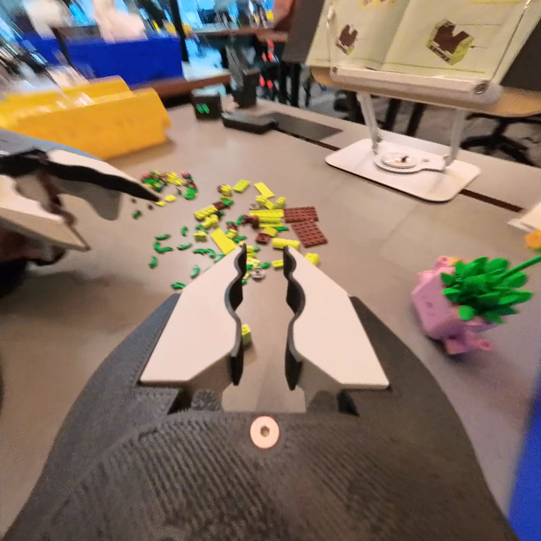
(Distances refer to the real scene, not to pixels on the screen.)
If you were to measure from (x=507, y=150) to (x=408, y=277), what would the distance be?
2.22m

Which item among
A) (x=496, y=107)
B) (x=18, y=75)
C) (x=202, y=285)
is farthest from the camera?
(x=18, y=75)

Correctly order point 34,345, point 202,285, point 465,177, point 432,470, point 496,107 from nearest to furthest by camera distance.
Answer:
point 432,470 → point 202,285 → point 34,345 → point 496,107 → point 465,177

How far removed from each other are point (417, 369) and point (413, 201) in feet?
1.20

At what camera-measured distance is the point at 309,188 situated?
0.40 meters

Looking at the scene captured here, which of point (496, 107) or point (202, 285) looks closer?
point (202, 285)

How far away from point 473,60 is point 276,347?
365 mm

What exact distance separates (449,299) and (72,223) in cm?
35.5

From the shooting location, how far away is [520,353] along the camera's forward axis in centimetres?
20.0

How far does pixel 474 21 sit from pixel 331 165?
23.1 cm

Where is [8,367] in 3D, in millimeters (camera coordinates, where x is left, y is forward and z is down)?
(230, 205, 86)

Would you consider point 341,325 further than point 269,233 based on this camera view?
No

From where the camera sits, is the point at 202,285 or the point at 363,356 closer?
the point at 363,356

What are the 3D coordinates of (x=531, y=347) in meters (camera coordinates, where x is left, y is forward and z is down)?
(-0.220, 0.203, 0.065)

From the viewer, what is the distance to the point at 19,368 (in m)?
0.20

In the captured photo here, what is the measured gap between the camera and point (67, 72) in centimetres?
80.1

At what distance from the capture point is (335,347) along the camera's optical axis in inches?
2.88

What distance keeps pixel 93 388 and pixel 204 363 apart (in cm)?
2.8

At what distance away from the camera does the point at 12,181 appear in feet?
0.58

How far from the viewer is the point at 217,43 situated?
242.1 centimetres

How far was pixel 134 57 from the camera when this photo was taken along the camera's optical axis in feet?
2.26

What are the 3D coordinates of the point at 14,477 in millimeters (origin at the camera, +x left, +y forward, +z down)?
(169, 155, 137)

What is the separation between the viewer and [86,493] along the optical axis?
0.136ft
